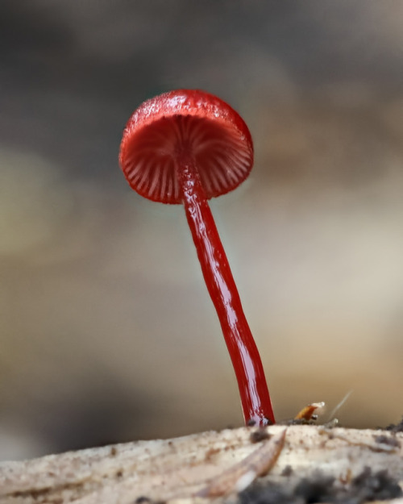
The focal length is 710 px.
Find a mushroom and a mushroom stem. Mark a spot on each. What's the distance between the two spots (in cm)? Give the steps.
Mushroom: pixel (189, 177), depth ≈ 5.4 cm
Mushroom stem: pixel (223, 295), depth ≈ 5.1 cm
Gap in the image plane ≈ 0.9 cm
Depth gap = 5.4 − 5.1 = 0.3 cm
Total distance = √(gap in the image plane² + depth gap²) = √(0.9² + 0.3²) = 0.9 cm
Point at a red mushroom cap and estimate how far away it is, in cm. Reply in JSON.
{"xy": [190, 136], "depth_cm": 5.5}
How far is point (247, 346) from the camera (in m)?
0.049
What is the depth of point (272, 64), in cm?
7.1
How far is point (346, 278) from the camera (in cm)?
6.9
